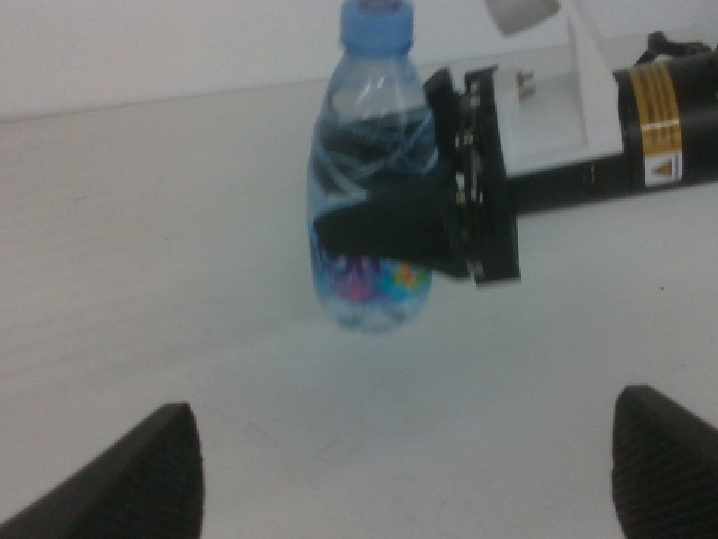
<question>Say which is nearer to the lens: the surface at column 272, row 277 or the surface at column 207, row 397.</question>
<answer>the surface at column 207, row 397</answer>
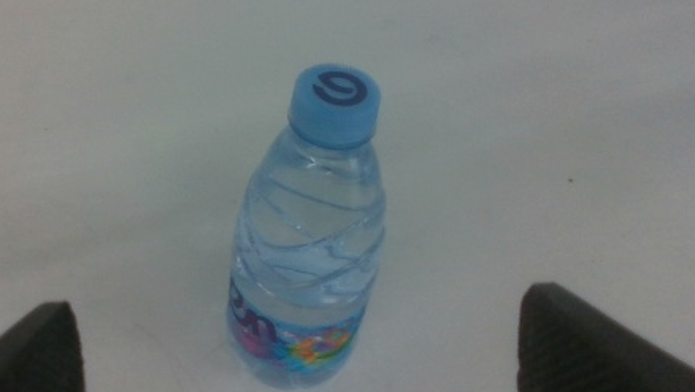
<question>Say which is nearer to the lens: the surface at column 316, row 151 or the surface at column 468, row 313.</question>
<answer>the surface at column 316, row 151</answer>
